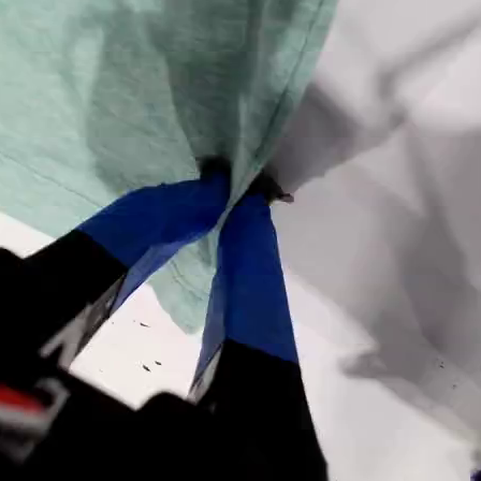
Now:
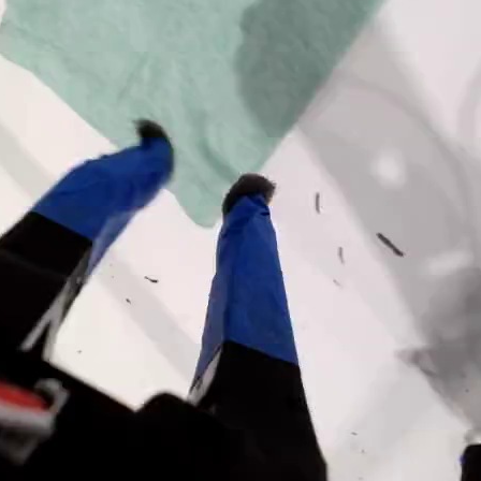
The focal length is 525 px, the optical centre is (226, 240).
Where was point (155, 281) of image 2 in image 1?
hidden
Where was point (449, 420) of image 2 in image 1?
[441, 438]
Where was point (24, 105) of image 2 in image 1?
out of view
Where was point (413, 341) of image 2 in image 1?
[355, 344]
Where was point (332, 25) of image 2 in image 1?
out of view
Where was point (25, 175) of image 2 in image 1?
out of view
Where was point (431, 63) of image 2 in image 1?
out of view
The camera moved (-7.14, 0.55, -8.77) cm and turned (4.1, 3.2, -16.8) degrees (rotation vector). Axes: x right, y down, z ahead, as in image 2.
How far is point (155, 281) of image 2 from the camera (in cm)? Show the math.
Same point in image 1: hidden, so can't triangulate
Estimated depth ≈ 33.9 cm
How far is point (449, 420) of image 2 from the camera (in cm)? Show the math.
Same point in image 1: (441, 438)
Lens distortion: small
Corrected for the turn = (441, 438) rotated by (-4.1, -3.2, 16.8) degrees = (342, 529)
Parallax in y = 529 - 420 = 109 px
Pixels from centre = 529 - 240 = 289 px
Depth = (focal length × move down - pixels from centre × move ahead) / parallax = (525 × 0.55 - 289 × (-8.77)) / 109 = (288.75 - (-2534.53)) / 109 = 2823.28 / 109 = 25.9 cm
